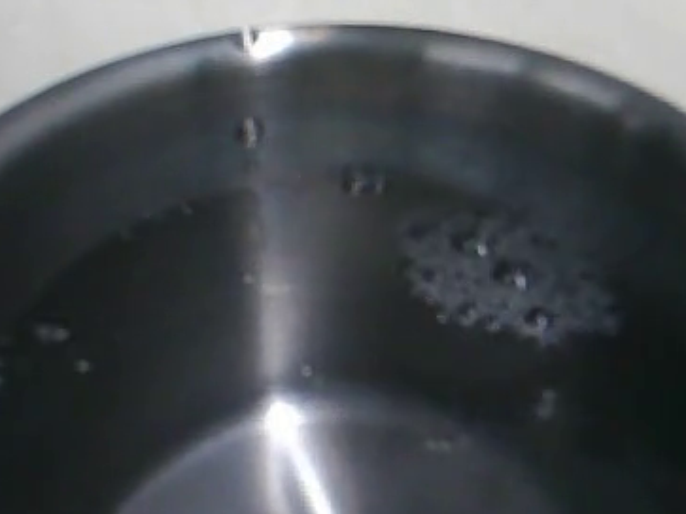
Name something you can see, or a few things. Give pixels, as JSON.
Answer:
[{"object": "cup", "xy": [339, 87]}]

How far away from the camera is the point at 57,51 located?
0.263 m

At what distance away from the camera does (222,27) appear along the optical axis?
0.276 metres

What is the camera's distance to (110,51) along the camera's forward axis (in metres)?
0.264

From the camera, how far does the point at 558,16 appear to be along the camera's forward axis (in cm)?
28.5

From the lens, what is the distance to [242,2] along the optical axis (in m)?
0.291

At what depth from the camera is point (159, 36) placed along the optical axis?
0.271 meters

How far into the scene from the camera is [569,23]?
282 mm

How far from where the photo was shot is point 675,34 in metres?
0.276

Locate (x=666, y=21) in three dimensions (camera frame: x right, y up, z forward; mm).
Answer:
(97, 71, 283)
